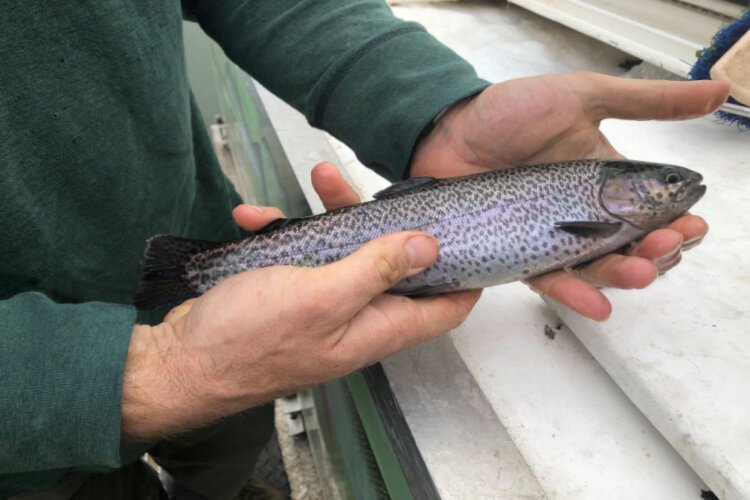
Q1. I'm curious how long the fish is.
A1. 300 millimetres

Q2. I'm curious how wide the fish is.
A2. 58 millimetres

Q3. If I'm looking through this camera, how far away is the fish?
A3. 381 millimetres

